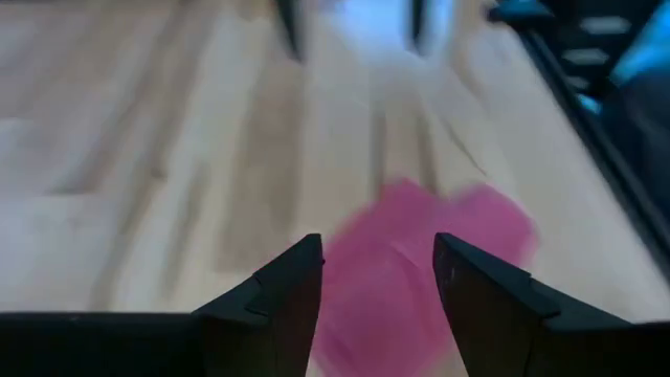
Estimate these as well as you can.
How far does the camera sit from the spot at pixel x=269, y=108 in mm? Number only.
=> 268
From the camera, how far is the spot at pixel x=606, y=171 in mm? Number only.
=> 216
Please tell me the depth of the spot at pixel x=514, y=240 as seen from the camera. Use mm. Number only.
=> 186
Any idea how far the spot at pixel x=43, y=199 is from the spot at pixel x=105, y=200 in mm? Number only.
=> 44
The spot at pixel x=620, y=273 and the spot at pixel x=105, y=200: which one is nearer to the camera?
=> spot at pixel x=620, y=273
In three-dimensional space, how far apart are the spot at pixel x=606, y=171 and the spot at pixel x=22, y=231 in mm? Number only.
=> 372
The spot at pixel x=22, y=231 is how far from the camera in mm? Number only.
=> 209
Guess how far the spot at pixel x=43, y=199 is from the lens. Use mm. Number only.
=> 223
